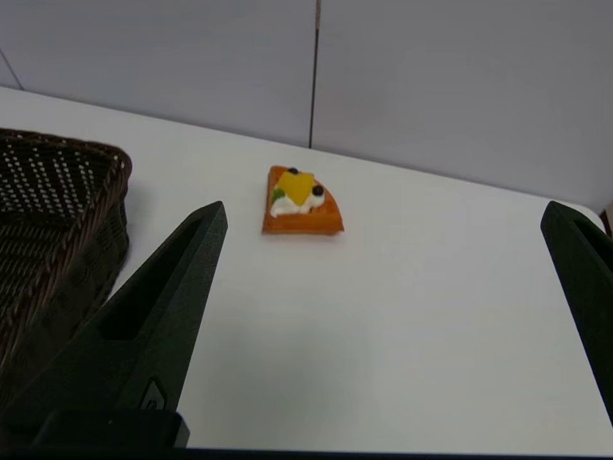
The point at column 140, row 299 sits 3.8 inches from the camera.
distance from the point at column 219, row 155 to the point at column 359, row 331 is roughly 12.3 inches
Of the point at column 219, row 155 and the point at column 119, row 356, the lower depth value goes to the point at column 119, row 356.
Along the camera's viewing axis, the point at column 74, row 74 is 23.7 inches out.
The image puts the point at column 548, row 163 at a depth of 19.9 inches.
Measured from the camera, the point at column 43, row 40 is 22.4 inches away.
The segment joining the point at column 140, row 299 and the point at column 74, row 74 has a length of 24.5 inches.
The point at column 359, row 331 lies at roughly 16.3 inches from the camera.
